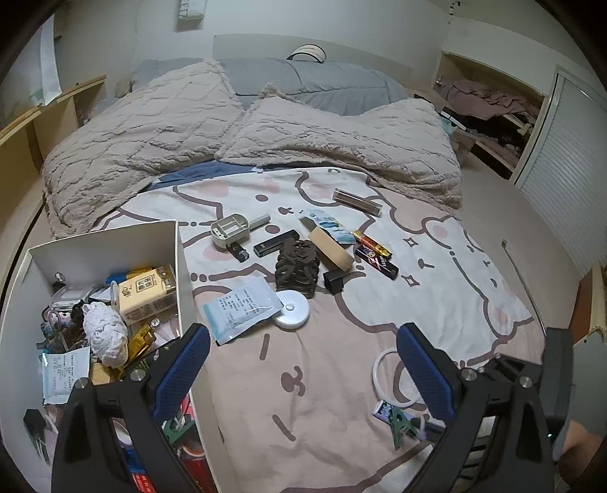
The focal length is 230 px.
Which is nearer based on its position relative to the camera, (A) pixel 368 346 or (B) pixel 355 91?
(A) pixel 368 346

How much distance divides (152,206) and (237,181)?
0.614ft

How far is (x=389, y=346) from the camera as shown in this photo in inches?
11.05

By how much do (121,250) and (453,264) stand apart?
0.556 meters

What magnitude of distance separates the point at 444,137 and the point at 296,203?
52.3cm

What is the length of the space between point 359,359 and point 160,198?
1.519ft

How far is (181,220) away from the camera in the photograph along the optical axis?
38.9cm

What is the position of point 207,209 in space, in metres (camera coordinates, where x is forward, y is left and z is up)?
(0.411, 0.179, 0.098)

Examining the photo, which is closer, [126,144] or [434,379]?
[434,379]

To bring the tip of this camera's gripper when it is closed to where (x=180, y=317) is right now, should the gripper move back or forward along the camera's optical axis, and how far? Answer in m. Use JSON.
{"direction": "forward", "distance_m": 0.035}

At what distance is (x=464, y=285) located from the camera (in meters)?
0.364

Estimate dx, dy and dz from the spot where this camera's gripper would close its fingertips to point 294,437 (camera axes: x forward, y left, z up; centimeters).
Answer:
(6.6, 0.7, -15.3)

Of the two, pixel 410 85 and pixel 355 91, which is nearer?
pixel 355 91

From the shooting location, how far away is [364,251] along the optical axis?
381 mm

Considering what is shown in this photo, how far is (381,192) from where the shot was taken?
1.714 feet

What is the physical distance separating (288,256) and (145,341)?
0.204 metres

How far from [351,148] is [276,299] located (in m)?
0.415

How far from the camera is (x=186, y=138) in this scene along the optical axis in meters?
0.494

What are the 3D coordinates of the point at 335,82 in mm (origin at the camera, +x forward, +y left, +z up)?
(713, -133, 700)

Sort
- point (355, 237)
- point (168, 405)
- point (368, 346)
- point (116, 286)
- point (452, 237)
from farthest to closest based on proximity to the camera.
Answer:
point (452, 237) → point (355, 237) → point (368, 346) → point (116, 286) → point (168, 405)

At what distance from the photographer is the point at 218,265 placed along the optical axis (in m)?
0.339

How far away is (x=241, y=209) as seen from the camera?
42.0cm

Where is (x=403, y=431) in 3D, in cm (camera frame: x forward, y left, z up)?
(20.0, -11.9, -20.0)

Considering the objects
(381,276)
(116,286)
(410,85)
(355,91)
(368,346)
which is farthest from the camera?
(410,85)

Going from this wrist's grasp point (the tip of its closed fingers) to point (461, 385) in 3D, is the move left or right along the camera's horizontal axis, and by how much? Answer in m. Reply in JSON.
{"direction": "right", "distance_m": 0.057}

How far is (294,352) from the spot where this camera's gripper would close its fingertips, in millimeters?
157

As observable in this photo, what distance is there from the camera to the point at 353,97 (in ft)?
2.468
